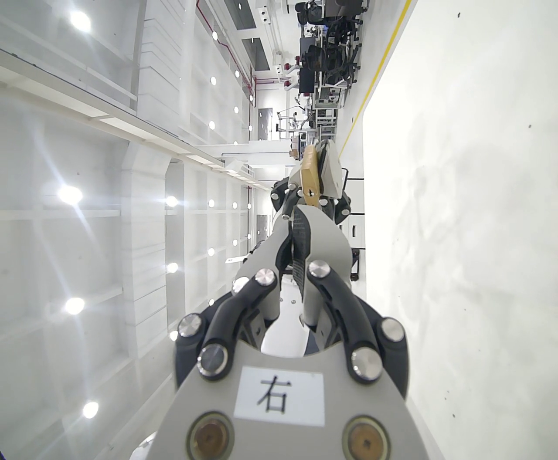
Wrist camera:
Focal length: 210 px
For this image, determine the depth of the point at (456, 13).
Approx. 188 mm
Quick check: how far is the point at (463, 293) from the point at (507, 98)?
Approx. 181 mm
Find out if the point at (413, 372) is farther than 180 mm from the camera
Yes
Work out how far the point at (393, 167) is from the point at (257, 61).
Approx. 7981 mm
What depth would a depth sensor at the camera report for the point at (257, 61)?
Approx. 6483 mm
